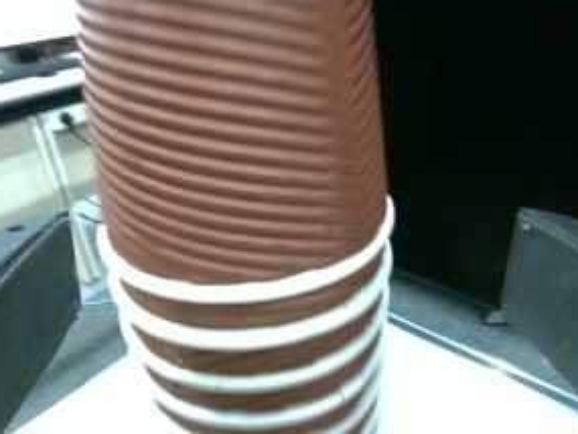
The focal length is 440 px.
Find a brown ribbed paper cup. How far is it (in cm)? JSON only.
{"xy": [228, 39], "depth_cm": 8.2}
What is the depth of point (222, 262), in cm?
9.8
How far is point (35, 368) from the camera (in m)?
0.07
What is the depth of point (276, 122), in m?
0.09
